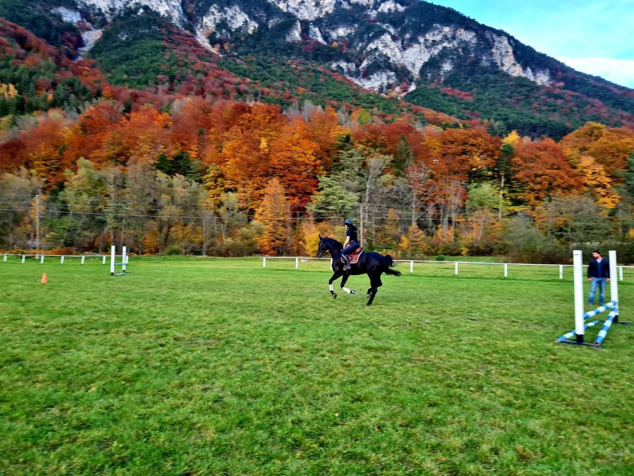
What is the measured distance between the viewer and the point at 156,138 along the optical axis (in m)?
64.0

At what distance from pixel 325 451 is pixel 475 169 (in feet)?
208

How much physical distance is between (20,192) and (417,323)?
59653mm

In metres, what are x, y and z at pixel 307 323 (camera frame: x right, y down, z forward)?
(-0.23, 2.03, 9.33)

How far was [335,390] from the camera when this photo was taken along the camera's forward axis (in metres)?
5.33

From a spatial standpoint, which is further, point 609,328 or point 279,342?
point 609,328

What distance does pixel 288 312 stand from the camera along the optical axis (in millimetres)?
10758

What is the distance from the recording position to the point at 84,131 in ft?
221

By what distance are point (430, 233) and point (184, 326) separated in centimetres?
4781

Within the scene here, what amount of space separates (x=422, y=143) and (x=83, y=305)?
6198 cm

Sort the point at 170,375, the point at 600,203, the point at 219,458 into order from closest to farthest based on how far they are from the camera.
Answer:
the point at 219,458, the point at 170,375, the point at 600,203

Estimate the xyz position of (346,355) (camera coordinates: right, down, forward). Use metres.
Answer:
(0.52, 2.06, 6.89)

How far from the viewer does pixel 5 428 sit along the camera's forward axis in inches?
159

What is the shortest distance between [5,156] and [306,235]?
48581 millimetres

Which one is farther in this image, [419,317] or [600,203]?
[600,203]

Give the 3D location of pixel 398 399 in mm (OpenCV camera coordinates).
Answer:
(1041, 2071, 5055)

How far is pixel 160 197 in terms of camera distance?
54.6m

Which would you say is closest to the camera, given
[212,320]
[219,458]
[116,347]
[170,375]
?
[219,458]

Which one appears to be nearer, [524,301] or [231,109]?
[524,301]

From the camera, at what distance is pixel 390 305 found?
41.1ft

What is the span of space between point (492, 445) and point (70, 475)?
395 cm

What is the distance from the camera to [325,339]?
26.0 ft

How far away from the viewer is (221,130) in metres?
67.2
